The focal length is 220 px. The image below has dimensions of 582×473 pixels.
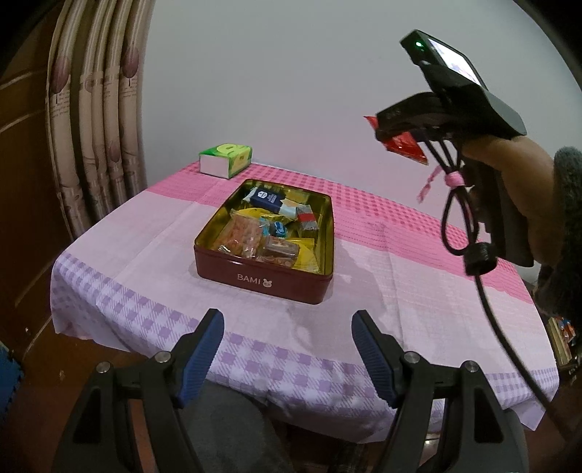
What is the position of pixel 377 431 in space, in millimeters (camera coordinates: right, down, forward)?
(111, 222, 190)

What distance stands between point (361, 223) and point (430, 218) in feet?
1.026

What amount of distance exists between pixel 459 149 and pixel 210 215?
39.9 centimetres

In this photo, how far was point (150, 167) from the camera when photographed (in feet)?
2.549

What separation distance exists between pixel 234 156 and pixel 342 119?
1.018 ft

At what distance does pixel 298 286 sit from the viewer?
27.0 cm

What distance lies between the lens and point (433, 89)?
105 millimetres

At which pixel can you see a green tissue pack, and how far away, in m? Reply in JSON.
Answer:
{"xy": [226, 160], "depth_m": 0.514}

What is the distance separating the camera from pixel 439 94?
3.95 inches

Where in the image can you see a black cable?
(498, 330)

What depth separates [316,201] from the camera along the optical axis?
444 millimetres

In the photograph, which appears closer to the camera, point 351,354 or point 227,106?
point 351,354

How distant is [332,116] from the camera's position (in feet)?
1.737

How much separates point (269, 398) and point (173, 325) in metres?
0.133

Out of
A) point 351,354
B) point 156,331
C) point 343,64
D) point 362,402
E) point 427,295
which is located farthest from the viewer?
point 343,64

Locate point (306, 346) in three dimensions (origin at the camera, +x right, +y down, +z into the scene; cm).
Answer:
(2.2, 10.9, 23.8)

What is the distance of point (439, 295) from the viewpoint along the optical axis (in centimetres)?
33.6

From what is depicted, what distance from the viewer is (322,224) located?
409mm

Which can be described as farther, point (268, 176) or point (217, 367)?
point (268, 176)

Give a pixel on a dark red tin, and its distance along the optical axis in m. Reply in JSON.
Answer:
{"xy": [262, 278], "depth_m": 0.270}
